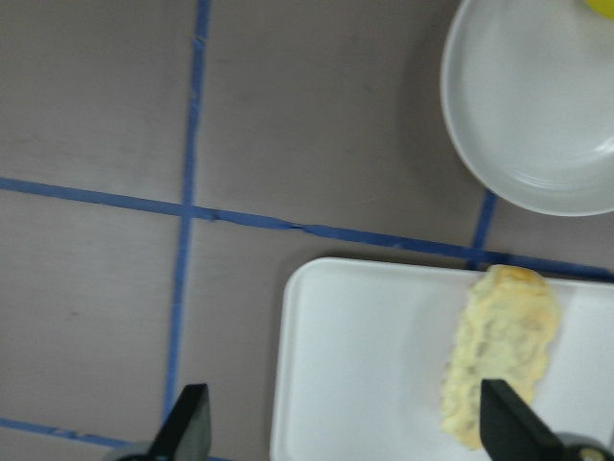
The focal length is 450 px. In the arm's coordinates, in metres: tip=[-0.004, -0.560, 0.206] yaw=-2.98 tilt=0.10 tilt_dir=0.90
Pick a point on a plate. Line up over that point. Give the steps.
Plate: at (369, 327)
Where the gripper would land: (342, 255)
Error right in the picture ≈ 0.022 m
Error up in the picture ≈ -0.063 m
Picture right, in the arm's axes = (cos(yaw), sin(yaw)) = (cos(-2.98), sin(-2.98)) = (-0.987, -0.161)
Picture up, in the arm's axes = (-sin(yaw), cos(yaw)) = (0.161, -0.987)
Move = error right × picture right + error up × picture up = 0.022 × (-0.987, -0.161) + (-0.063) × (0.161, -0.987) = (-0.032, 0.059) m
New position = tip + move = (-0.004, -0.560) + (-0.032, 0.059) = (-0.036, -0.501) m
Distance to move = √((-0.032)² + 0.059²) = 0.067 m
Lined up before the move (within 0.02 m)? 0.067 ≥ 0.02, so no
